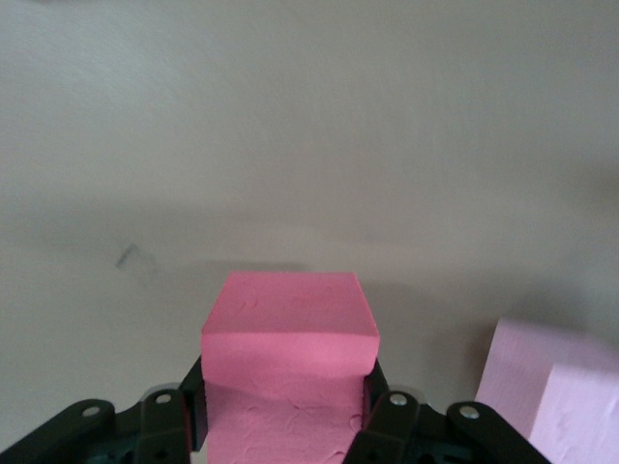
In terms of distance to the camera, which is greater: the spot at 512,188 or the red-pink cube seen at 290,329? the spot at 512,188
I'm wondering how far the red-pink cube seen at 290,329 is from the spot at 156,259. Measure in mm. 141 millimeters
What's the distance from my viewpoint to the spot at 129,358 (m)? 0.251 meters
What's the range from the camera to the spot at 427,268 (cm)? 23.6 centimeters
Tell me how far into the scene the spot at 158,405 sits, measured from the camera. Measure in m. 0.111 meters
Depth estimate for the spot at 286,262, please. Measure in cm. 23.8 centimeters
